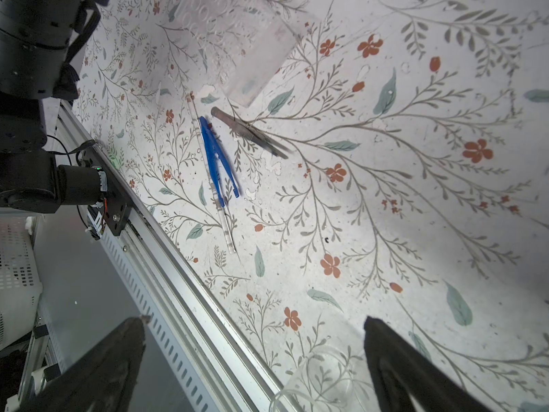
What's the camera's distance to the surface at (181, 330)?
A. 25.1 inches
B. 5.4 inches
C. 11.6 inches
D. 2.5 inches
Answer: C
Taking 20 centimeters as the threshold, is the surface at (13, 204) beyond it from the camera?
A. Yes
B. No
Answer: A
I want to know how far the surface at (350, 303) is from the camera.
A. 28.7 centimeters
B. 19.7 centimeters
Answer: B
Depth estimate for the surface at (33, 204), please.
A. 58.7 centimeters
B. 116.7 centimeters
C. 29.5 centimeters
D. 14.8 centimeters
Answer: C
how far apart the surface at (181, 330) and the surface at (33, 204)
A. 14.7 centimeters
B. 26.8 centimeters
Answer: B
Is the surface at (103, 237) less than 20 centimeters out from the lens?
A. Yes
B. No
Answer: B
